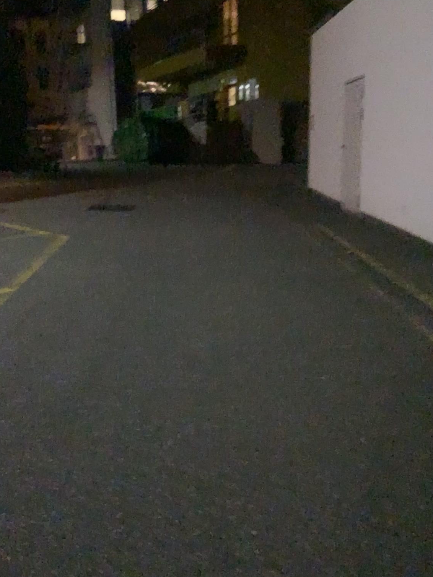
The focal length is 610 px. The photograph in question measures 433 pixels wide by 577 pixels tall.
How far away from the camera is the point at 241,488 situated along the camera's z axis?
2.52m

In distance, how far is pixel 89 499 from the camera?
2.42m

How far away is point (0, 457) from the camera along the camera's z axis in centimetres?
272

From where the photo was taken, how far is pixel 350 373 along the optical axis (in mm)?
3699

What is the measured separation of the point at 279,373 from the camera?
368 cm

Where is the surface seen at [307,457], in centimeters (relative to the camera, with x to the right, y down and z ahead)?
(41, 75, 278)

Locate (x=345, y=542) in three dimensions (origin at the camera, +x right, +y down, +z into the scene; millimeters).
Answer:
(452, 896, 2210)

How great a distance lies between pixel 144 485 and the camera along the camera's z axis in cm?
252

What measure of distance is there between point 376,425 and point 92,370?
1657 millimetres

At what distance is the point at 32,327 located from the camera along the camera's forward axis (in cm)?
441

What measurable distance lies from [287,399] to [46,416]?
49.8 inches

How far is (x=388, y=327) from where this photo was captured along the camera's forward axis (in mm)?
4513

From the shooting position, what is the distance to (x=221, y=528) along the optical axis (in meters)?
2.27

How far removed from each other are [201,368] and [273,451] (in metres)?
1.03

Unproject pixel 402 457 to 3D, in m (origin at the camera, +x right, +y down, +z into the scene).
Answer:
(0.83, 0.75, 2.80)
